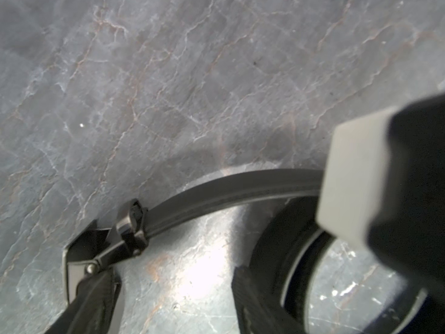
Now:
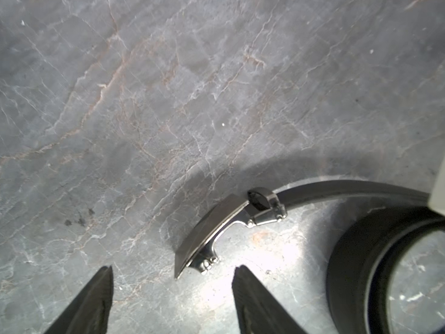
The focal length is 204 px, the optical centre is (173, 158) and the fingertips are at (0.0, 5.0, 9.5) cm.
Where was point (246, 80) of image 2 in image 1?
[104, 56]
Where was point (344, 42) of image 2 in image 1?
out of view
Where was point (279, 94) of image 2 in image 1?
[152, 71]
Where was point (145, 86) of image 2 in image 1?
out of view
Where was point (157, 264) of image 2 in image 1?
out of view
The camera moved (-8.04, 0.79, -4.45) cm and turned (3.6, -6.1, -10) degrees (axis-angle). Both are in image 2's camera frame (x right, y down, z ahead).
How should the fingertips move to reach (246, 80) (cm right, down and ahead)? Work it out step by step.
In image 1: (104, 56)
Lens distortion: small
Corrected for the turn = (104, 56) rotated by (-3.6, 6.1, 10) degrees = (145, 66)
Disparity in x = 145 - 246 = -101 px
Pixels from centre = 145 - 173 = -28 px
Depth = (focal length · move right - pixels from centre · move ahead) / disparity = (204 · (-8.04) - (-28) · (-4.45)) / (-101) = (-1640.16 - 124.6) / (-101) = -1764.76 / (-101) = 17.5 cm
Right of the camera ≈ 6.3 cm
Down from the camera ≈ -6.2 cm
From the fingertips = (right, down, depth) - fingertips = (6.3, -6.2, 17.5) - (0.0, 5.0, 9.5) = (6.3, -11.2, 8.0) cm
Between the fingers? no
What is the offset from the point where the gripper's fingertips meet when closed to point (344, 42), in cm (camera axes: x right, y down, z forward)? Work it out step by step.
In image 1: out of view, so can't triangulate
Estimated depth ≈ 17.2 cm
Right of the camera ≈ 14.5 cm
Down from the camera ≈ -9.2 cm
From the fingertips = (right, down, depth) - fingertips = (14.5, -9.2, 17.2) - (0.0, 5.0, 9.5) = (14.5, -14.2, 7.7) cm
Between the fingers? no
